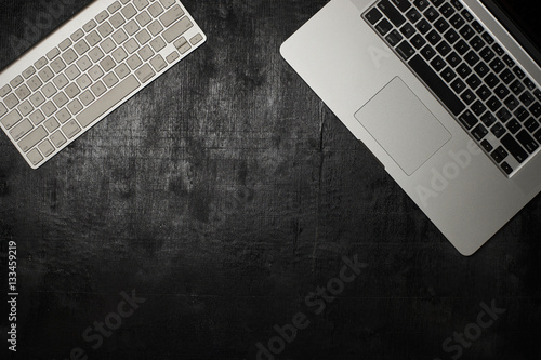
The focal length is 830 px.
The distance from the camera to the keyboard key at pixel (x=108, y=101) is 1067 millimeters.
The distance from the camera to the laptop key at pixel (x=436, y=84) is 1053 millimeters.
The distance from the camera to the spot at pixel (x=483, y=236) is 1065 millimeters.
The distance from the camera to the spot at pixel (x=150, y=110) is 1086 millimeters.
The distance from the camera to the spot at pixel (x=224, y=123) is 1088 millimeters.
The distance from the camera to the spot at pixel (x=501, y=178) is 1051 millimeters.
